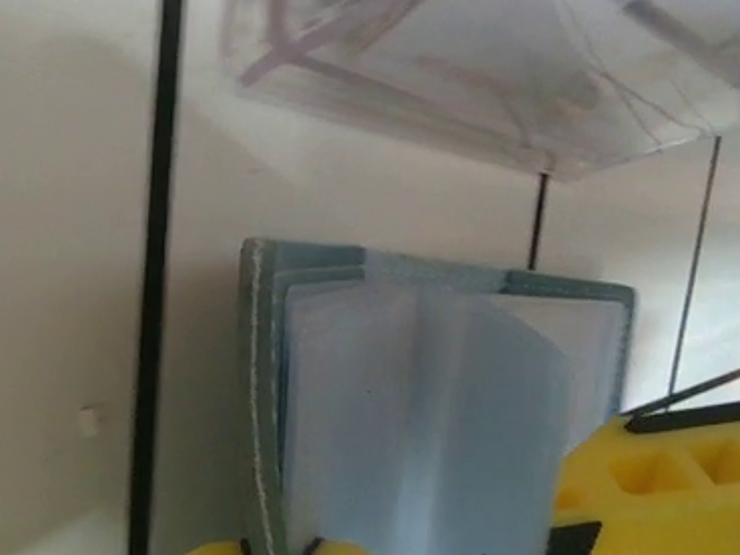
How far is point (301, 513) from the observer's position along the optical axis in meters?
0.106

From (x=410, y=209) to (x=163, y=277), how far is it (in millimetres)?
54

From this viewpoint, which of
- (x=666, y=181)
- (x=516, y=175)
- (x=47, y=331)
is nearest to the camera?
(x=47, y=331)

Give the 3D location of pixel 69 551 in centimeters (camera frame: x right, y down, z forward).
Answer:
(-4.0, 3.7, 10.1)

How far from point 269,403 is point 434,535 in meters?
0.043

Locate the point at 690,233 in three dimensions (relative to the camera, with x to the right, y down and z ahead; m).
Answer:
(0.095, -0.013, 0.251)

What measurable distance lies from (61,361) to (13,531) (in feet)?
0.074

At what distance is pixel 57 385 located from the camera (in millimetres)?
95

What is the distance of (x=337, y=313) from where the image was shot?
0.355 ft

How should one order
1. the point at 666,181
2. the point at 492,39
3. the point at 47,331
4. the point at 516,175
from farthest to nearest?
1. the point at 666,181
2. the point at 516,175
3. the point at 492,39
4. the point at 47,331

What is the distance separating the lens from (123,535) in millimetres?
107

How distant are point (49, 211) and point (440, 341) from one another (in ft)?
0.196

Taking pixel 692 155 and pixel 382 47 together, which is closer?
pixel 382 47

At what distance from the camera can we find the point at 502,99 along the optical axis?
137 millimetres

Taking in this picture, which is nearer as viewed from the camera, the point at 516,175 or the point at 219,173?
the point at 219,173

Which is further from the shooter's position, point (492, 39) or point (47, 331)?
point (492, 39)

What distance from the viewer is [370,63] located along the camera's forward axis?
0.114 m

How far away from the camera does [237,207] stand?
4.45 inches

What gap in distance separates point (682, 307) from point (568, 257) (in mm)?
82

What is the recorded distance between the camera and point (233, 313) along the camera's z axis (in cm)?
11.6

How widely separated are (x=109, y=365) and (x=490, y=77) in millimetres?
73

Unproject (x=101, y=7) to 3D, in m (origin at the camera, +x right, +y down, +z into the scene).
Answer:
(-0.032, -0.032, 0.091)

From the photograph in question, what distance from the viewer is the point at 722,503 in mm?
119
